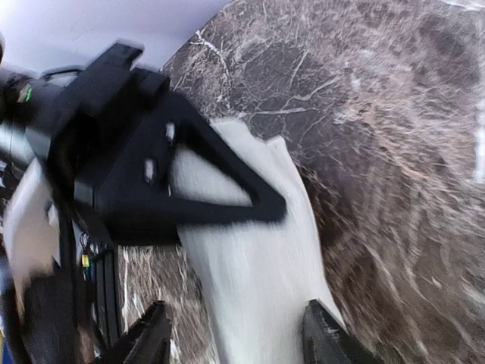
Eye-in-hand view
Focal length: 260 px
The planar move that aligns the end effector with the white towel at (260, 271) is 10mm right and 12mm up.
The range from the camera to the white towel is 100mm.
